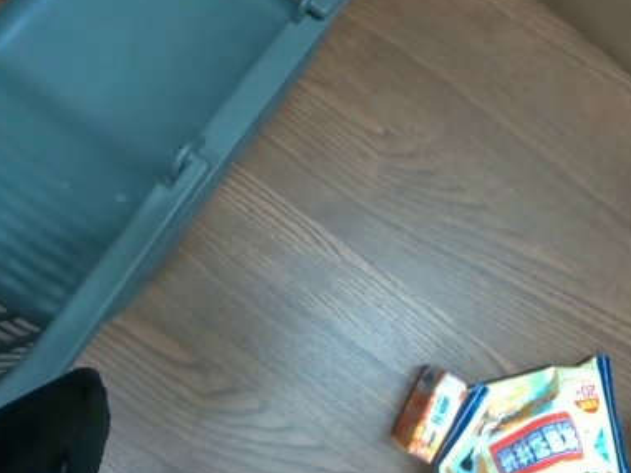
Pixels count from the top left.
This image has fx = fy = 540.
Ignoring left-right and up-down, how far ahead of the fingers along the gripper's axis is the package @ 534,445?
About 27.0cm.
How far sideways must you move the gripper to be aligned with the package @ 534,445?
Right 13.8cm.
